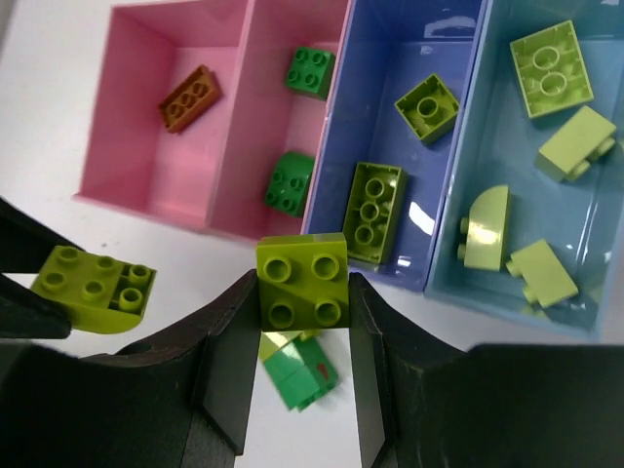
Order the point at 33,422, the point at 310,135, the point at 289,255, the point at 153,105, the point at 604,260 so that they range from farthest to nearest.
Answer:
the point at 153,105 > the point at 310,135 > the point at 604,260 > the point at 289,255 > the point at 33,422

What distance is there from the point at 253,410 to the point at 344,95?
0.832 feet

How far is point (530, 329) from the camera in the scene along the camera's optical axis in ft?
0.76

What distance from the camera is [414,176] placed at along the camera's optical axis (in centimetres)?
26.4

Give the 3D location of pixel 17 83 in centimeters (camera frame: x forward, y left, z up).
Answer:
(51.4, 41.2, 20.1)

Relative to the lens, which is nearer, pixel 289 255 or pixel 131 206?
pixel 289 255

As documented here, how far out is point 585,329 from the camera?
0.16 m

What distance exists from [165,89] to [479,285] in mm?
334

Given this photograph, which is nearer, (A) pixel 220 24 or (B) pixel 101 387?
(B) pixel 101 387

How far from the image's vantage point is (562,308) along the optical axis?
0.646 feet

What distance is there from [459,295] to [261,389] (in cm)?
19.6

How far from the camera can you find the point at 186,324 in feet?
0.30

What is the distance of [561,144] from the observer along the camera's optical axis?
0.655 ft

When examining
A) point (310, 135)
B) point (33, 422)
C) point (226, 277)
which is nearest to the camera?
point (33, 422)

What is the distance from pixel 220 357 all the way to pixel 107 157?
1.040 feet

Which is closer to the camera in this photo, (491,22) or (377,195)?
(491,22)

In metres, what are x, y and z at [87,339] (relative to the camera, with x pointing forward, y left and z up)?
(0.413, 0.254, -0.118)

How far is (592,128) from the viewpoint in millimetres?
194

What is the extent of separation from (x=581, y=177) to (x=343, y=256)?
6.89 inches

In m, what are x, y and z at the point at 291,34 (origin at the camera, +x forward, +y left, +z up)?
(0.289, 0.022, 0.149)

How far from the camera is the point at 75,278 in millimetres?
175

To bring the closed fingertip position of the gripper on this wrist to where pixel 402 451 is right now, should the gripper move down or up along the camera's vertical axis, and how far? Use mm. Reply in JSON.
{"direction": "down", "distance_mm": 17}

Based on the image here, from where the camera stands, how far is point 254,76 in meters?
0.27

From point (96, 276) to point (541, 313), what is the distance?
0.714 feet

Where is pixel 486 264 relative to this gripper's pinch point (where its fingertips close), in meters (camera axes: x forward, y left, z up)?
(0.063, -0.098, 0.000)

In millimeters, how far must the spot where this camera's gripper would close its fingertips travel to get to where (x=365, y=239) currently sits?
117

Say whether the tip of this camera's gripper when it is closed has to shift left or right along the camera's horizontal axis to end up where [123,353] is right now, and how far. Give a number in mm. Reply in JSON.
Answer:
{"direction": "left", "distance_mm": 32}
